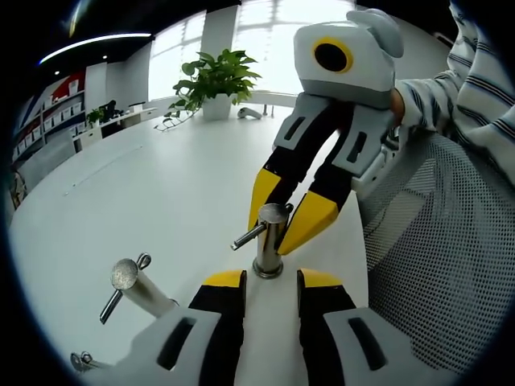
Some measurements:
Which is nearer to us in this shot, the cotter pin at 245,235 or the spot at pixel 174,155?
The cotter pin at 245,235
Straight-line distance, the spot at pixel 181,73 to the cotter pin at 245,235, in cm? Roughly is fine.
Approx. 363 cm
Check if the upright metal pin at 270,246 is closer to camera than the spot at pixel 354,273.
Yep
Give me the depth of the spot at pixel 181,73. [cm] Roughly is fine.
Approx. 231 cm
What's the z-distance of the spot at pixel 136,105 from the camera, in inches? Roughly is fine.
Approx. 92 in
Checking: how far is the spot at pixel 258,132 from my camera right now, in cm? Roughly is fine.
Approx. 54 cm
